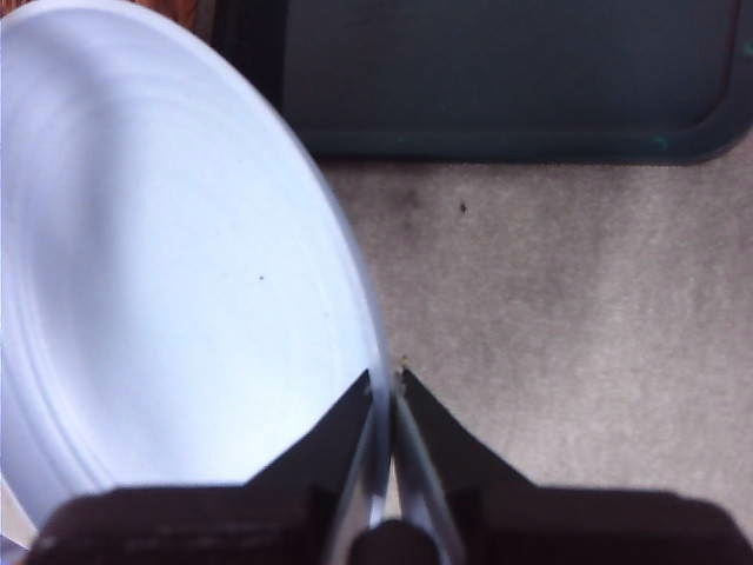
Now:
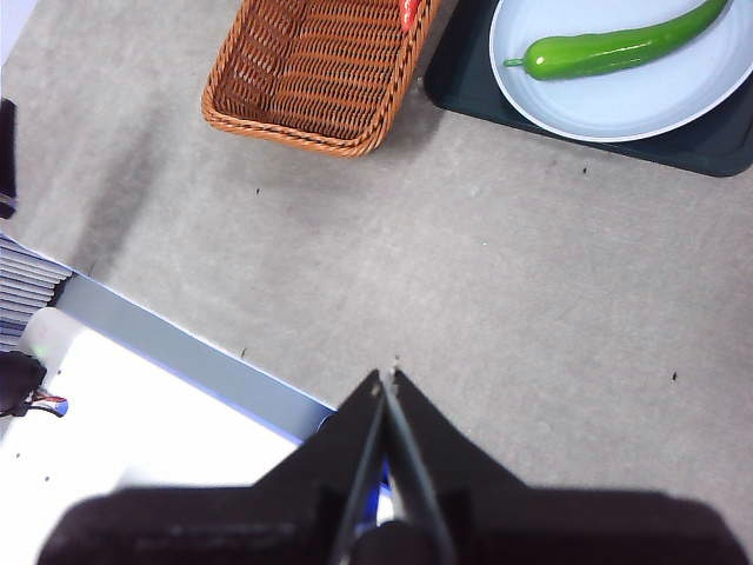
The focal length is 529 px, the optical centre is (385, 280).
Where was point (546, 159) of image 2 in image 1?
[399, 201]
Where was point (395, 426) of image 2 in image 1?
on the gripper
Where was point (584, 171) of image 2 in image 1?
[462, 209]
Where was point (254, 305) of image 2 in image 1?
hidden
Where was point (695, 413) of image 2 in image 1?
out of view
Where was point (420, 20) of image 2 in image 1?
hidden
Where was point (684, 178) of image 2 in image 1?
[631, 182]
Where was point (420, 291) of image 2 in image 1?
hidden
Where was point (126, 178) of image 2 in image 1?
out of view
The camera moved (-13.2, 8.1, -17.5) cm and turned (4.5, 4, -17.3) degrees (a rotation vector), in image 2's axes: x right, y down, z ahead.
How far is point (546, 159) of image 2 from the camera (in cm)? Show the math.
Same point in image 1: (399, 201)
Lens distortion: small
Without the rotation = (399, 201) rotated by (-4.5, -4, 17.3) degrees = (379, 245)
Disparity in x = 379 - 546 = -167 px
Pixels from centre = 379 - 385 = -6 px
Depth = (focal length * move right - pixels from centre * move ahead) / disparity = (529 * (-13.2) - (-6) * (-17.5)) / (-167) = (-6982.8 - 105) / (-167) = -7087.8 / (-167) = 42.4 cm
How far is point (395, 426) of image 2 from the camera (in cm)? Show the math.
Same point in image 1: it moves with the camera, so can't triangulate
Depth ~ 10.5 cm
